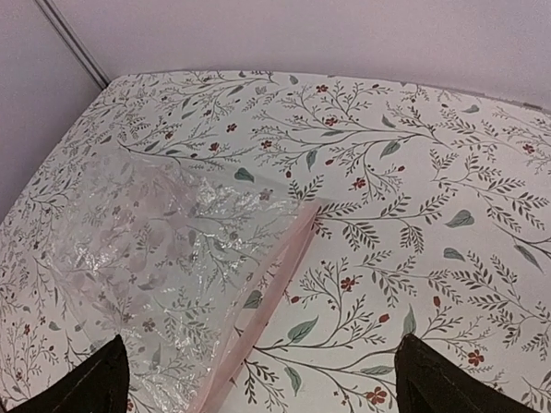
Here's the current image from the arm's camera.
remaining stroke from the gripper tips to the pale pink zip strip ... 21 centimeters
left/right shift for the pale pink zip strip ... Right 4 centimeters
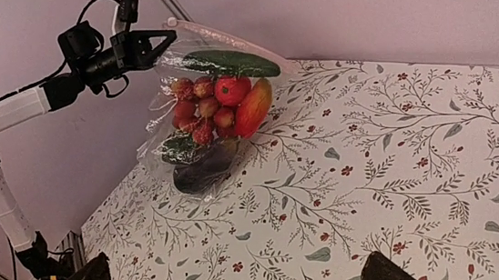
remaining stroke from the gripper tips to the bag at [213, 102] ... 43 centimeters
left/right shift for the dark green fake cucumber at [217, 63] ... Left 2 centimeters
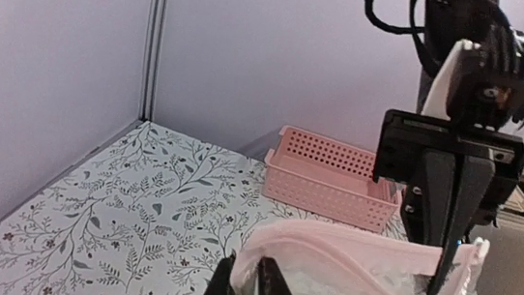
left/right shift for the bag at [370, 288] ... Right 5 centimeters
